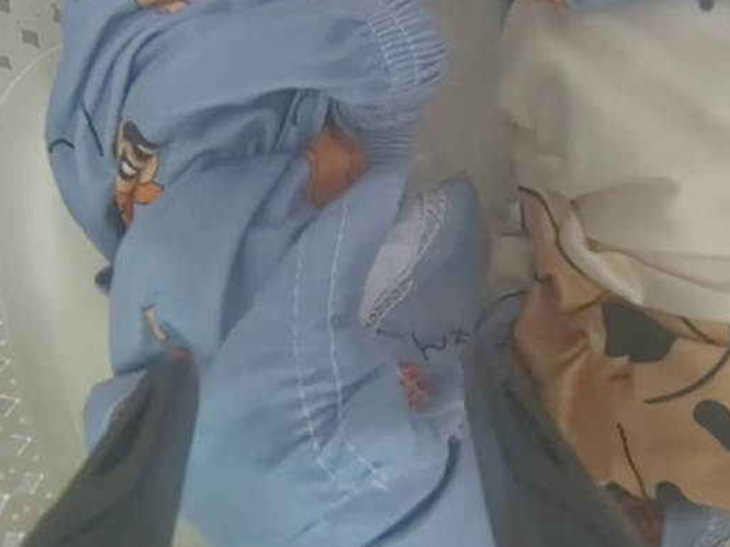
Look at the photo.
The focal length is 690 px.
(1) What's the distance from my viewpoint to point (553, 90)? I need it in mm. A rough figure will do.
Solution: 185 mm
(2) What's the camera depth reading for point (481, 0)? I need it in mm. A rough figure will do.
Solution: 197 mm
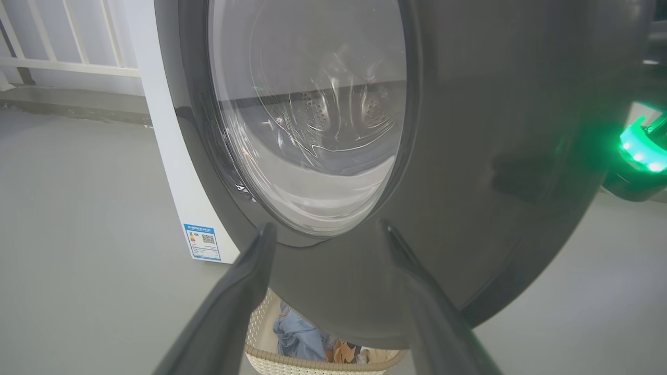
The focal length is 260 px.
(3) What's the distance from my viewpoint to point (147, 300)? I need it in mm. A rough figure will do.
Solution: 523 mm
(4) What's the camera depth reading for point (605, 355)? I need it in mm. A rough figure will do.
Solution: 525 mm
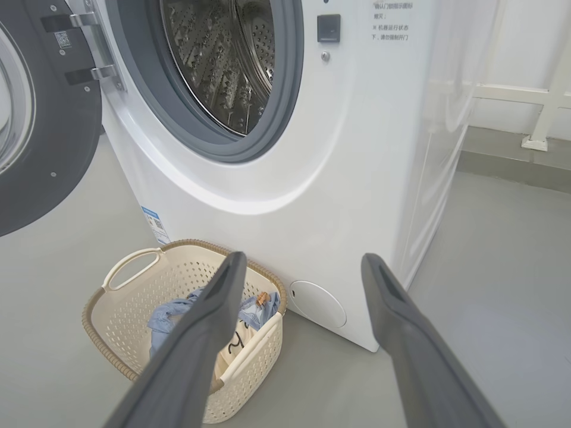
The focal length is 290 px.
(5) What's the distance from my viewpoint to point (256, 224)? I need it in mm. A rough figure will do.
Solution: 454 mm
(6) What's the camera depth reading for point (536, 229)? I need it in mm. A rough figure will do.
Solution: 674 mm
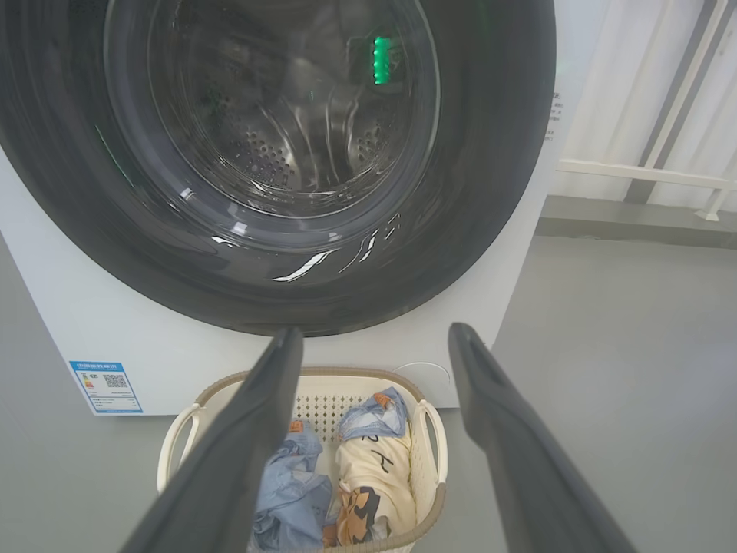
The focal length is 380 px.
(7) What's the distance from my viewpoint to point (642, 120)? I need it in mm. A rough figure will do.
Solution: 1232 mm
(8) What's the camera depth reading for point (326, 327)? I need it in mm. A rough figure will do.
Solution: 443 mm
